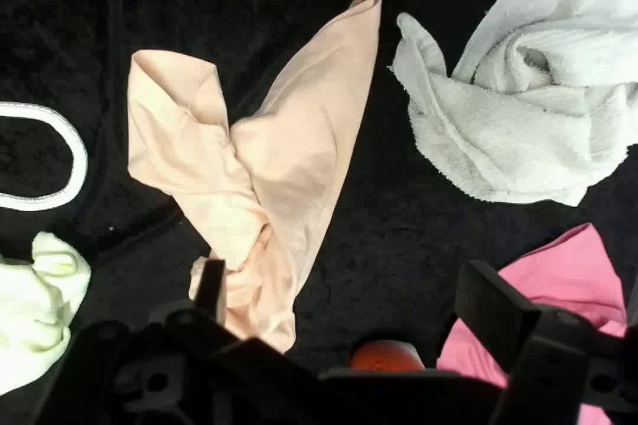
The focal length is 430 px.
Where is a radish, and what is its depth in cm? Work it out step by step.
Position in the image: (386, 356)
Endpoints: (352, 356), (419, 356)
Size in the image = 419 − 352 = 67 px
True size ≈ 6.9 cm
Distance = focal length × true size ÷ size in the image = 430 × 6.9 ÷ 67 = 44.3 cm
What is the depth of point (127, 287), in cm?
47.7
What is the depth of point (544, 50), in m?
0.329
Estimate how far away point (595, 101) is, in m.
0.362
